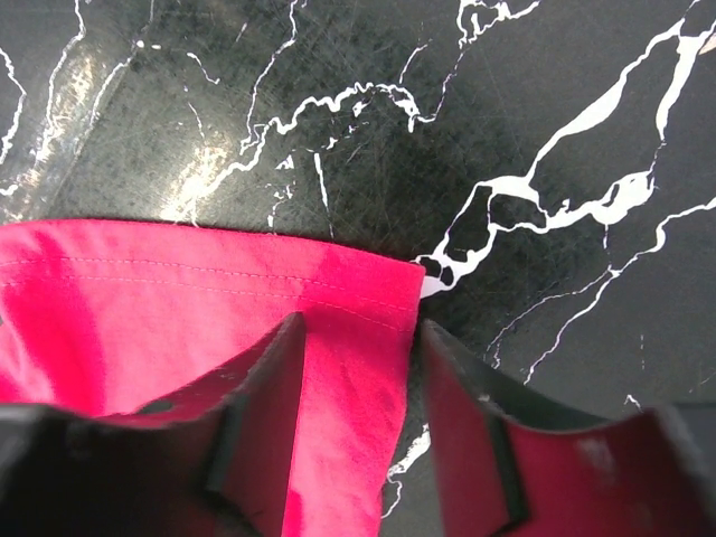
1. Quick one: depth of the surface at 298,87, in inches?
5.5 in
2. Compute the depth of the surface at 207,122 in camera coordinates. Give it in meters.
0.145 m
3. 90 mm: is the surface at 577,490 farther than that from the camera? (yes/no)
no
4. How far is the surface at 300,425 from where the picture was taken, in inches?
6.4 in
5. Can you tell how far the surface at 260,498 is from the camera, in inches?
3.6 in
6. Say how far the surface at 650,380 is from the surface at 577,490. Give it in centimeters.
12.9 cm
